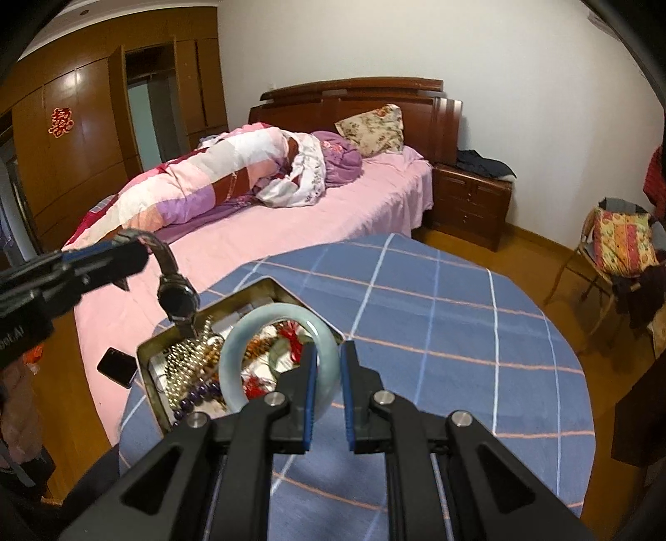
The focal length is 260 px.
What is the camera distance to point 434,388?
9.22 inches

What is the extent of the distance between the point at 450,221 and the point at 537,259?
73.3 cm

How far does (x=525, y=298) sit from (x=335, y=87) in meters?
2.085

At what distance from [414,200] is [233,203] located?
901mm

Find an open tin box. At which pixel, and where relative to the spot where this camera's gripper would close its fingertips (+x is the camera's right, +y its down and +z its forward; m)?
[246, 291], offset (-0.100, -0.028, 0.182)

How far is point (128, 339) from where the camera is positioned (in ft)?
1.586

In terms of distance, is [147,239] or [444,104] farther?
[444,104]

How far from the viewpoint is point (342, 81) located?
1.556 meters

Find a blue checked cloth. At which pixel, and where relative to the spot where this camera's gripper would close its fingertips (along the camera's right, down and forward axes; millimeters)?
(437, 333), offset (136, 23, 156)

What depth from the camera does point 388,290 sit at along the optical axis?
1.138ft

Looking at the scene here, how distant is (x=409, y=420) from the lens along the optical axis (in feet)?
0.217

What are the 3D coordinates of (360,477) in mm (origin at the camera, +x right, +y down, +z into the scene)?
(31, 168, 174)

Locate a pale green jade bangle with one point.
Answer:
(231, 362)

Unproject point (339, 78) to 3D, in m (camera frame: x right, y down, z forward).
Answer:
(0.124, -1.747, 1.637)

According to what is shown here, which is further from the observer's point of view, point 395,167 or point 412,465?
point 395,167

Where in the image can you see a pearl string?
[179,366]

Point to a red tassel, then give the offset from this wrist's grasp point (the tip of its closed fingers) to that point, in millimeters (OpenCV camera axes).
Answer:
(291, 337), offset (-37, 21, 143)

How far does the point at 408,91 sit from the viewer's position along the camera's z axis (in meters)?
1.355

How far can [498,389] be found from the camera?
0.215 meters

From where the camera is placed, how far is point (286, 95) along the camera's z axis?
1892 mm

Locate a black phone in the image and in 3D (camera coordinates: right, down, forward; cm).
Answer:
(118,366), at (-47.1, 18.8, 41.7)

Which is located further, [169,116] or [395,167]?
[169,116]

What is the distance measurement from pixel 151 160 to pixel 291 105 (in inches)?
86.60
